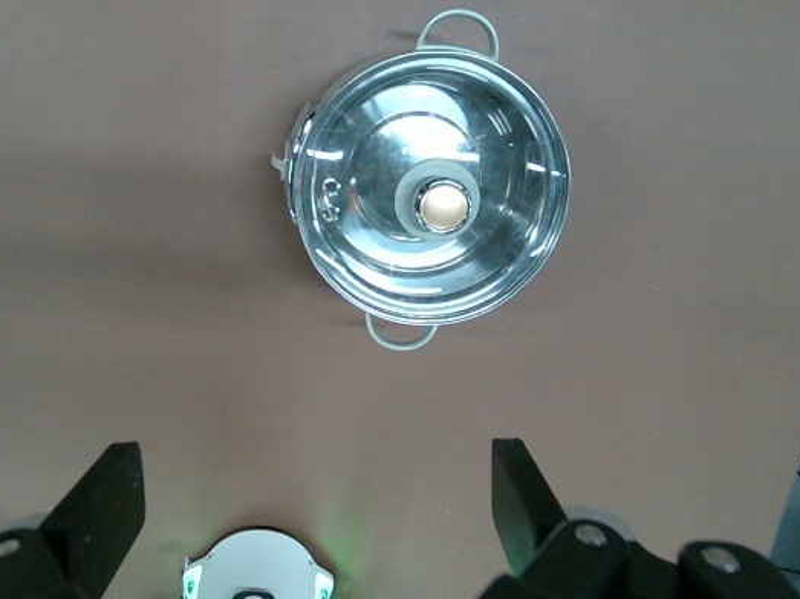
- find the forward offset of the pot at (426, 167) from the fingertips along the gripper's pointing direction
Use a full sentence.
- The gripper's remaining advance to be level with the pot at (426, 167) is 31.9 cm.
- Quick one: lateral offset from the jaws to the pot at (426, 167)? Use a full sentence.
- To line the gripper up with the pot at (426, 167), it needs to move 6.9 cm right.
- Report the pot at (426, 167)'s offset above or below the gripper's aim line in the gripper's own frame. Use a full sentence.
- Measured in the wrist cam image, the pot at (426, 167)'s vertical distance from the end effector's aim line is 7.7 cm up.
